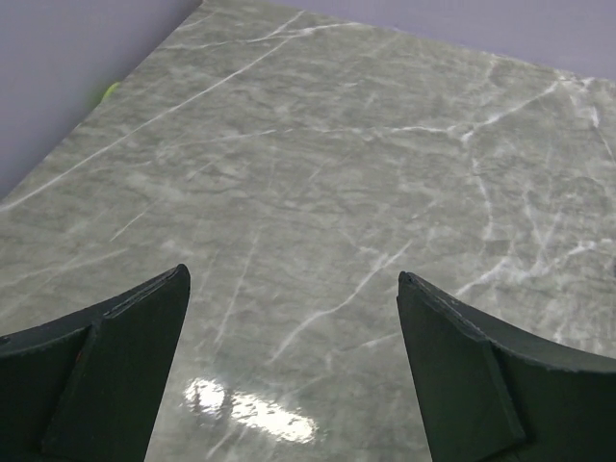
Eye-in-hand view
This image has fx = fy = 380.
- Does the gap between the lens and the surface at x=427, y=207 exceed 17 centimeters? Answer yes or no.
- Yes.
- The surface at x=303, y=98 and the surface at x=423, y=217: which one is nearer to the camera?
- The surface at x=423, y=217.
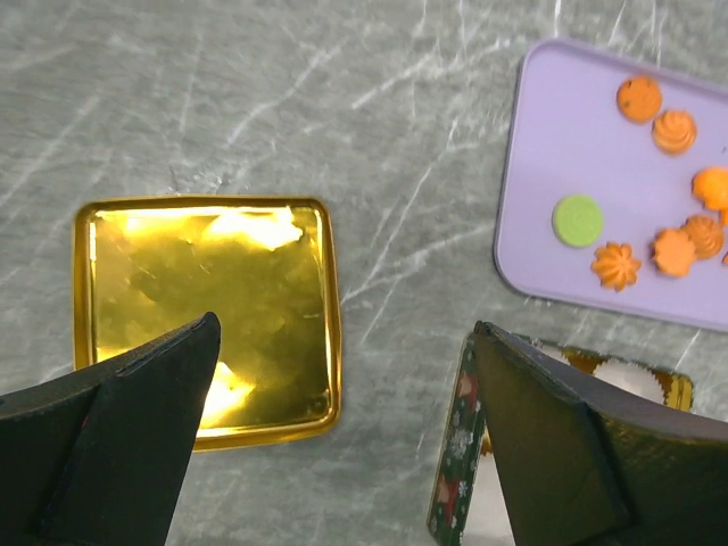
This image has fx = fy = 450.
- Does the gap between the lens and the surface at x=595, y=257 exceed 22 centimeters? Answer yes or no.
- Yes.
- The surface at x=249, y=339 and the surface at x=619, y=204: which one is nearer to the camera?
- The surface at x=249, y=339.
